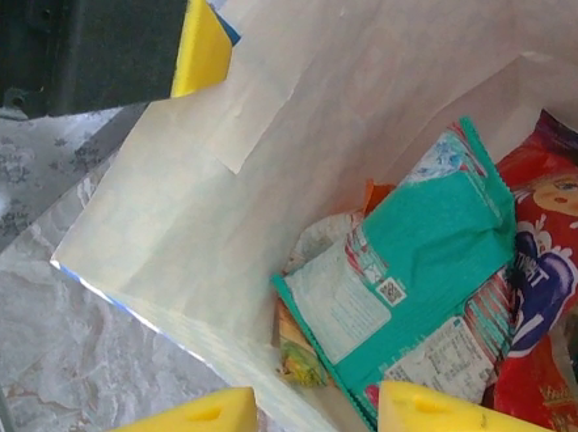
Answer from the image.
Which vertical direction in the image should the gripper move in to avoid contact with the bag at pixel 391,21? down
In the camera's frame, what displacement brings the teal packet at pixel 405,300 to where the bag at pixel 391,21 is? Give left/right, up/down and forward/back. 0.1 inches to the left / 5.8 inches up / 1.3 inches forward
